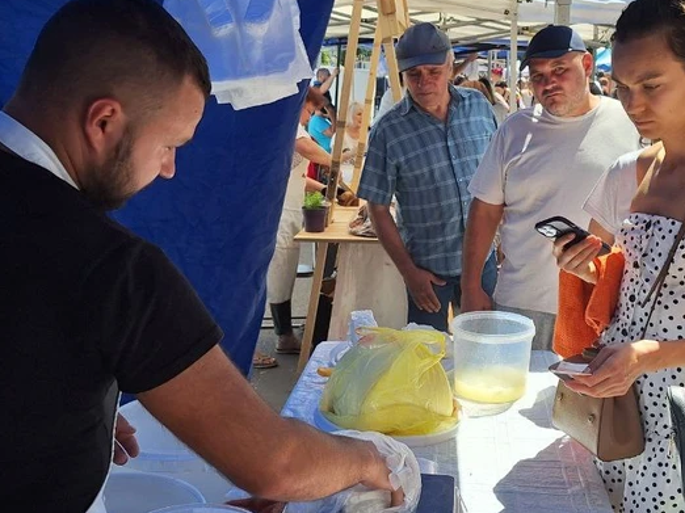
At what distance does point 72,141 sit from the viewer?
1.11 meters

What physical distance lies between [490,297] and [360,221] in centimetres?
160

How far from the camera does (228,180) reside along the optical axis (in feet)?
12.1

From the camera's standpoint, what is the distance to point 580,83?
289 cm

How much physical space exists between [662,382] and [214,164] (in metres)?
2.47

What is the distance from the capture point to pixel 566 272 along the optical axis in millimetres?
1906

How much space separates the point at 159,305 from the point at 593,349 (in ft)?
3.59

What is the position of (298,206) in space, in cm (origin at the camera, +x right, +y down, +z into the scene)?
(-29, -34, 538)

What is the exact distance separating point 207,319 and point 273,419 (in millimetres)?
168

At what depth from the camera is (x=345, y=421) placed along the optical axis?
1741 millimetres

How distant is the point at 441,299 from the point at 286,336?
6.82ft

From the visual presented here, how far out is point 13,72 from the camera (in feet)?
11.1

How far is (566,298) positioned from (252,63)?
1.21 m

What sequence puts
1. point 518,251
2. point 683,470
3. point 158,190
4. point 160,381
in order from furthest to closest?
point 158,190 → point 518,251 → point 683,470 → point 160,381

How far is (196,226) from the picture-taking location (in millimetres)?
3761

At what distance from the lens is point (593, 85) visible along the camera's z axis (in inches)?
137

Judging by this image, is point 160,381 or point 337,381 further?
point 337,381

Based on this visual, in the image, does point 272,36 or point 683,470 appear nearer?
point 683,470

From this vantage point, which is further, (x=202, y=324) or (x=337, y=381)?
(x=337, y=381)

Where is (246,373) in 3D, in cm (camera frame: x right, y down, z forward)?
(-51, 63, 424)

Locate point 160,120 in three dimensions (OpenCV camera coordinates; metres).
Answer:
(-0.26, -0.20, 1.16)

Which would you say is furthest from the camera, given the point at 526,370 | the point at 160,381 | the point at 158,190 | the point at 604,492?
the point at 158,190

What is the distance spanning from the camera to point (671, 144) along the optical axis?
1756 millimetres
